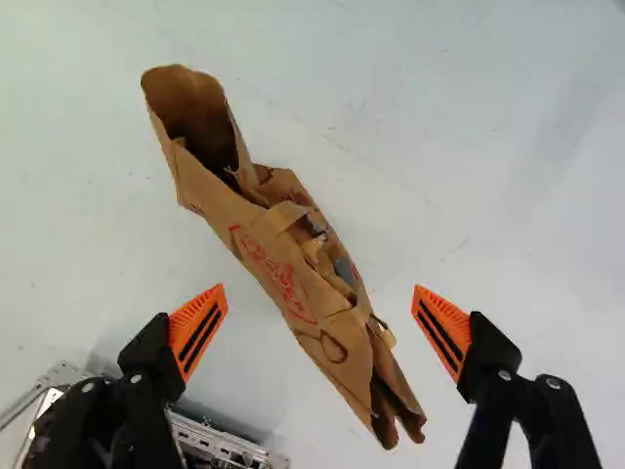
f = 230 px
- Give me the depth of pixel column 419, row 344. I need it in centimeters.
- The distance from the camera to pixel column 419, row 344 is 60.8cm.
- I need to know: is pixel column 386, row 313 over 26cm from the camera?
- Yes.
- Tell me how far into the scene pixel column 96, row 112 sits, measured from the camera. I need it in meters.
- Measured from the camera, pixel column 96, row 112 is 0.413m away.
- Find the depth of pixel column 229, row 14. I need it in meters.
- Looking through the camera, pixel column 229, row 14 is about 0.392m away.
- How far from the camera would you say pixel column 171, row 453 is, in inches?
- Measured from the camera, pixel column 171, row 453 is 3.1in away.
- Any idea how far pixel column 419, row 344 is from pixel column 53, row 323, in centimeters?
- The vector from pixel column 419, row 344 to pixel column 53, row 323 has a length of 85.3cm.
